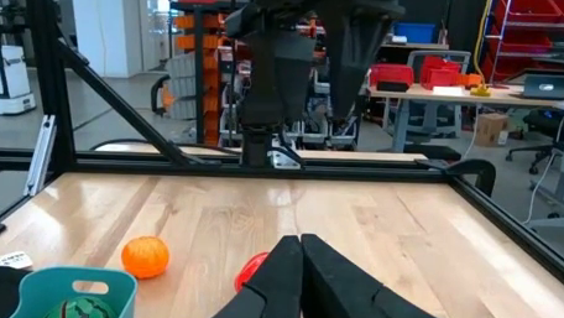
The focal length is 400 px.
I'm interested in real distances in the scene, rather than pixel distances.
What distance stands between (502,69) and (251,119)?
13.135 ft

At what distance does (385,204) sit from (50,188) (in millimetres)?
555

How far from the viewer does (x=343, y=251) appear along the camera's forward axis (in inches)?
20.17

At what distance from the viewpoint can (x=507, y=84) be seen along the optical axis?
8.644 feet

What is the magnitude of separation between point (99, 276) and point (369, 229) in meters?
0.367

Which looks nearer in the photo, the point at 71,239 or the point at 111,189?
the point at 71,239

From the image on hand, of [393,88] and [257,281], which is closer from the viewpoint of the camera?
[257,281]

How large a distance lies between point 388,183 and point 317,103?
63.45 inches

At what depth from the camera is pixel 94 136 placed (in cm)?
327.1

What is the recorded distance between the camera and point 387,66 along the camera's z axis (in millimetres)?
2462

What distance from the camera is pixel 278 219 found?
0.585 m

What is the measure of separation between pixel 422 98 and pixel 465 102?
242 mm

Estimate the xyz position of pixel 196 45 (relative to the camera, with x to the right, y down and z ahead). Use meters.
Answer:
(-0.531, -0.696, 2.476)

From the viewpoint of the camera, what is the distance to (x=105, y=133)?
334.8 cm

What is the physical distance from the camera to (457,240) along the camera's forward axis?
0.555 metres

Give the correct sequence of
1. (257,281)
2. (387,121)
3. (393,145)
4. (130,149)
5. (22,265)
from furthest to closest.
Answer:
(387,121) → (393,145) → (130,149) → (22,265) → (257,281)

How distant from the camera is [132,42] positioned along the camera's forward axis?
489.3cm

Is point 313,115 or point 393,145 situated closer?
point 313,115

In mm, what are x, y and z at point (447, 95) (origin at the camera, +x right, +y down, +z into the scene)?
(918, -349, 2317)

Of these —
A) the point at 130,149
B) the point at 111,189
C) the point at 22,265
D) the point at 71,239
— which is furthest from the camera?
the point at 130,149

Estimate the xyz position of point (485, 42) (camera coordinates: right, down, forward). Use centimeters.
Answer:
(190.8, -108.9, 394.5)

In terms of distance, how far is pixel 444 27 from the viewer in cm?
386.5

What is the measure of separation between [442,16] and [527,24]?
0.754 m
